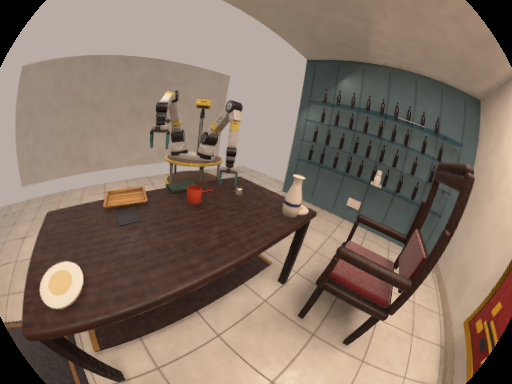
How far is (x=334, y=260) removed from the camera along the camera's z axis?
806 millimetres

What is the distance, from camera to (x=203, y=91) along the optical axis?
4.504m

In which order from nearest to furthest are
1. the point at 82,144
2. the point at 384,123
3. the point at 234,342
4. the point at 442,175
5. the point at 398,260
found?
1. the point at 442,175
2. the point at 234,342
3. the point at 398,260
4. the point at 384,123
5. the point at 82,144

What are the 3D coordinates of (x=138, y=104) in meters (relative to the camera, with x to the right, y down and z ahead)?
(-3.033, -2.258, 3.297)

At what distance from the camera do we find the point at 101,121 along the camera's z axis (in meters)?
2.722

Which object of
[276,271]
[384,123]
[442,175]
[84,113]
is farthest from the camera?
[84,113]

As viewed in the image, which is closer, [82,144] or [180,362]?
[180,362]

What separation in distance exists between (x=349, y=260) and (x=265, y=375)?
2.968ft

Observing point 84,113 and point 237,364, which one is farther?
point 84,113

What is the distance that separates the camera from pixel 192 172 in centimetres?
184.0

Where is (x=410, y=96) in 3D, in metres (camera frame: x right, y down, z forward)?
(2.519, -1.557, 1.665)

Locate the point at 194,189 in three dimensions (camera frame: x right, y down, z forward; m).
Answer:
(-0.392, -0.016, 1.048)

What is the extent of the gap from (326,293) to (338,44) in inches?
134.59

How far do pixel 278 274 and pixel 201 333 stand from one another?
92.5cm

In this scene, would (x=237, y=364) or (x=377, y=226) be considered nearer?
(x=237, y=364)

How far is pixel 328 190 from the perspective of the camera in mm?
3076

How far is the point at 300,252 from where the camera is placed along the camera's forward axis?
1.914 metres

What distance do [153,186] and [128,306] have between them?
307.0cm

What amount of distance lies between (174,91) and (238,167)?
4.103m

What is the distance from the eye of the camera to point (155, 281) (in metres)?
0.447

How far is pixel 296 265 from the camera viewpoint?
1.696 m

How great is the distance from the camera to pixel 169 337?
75.5 cm

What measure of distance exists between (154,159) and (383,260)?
528.9 cm
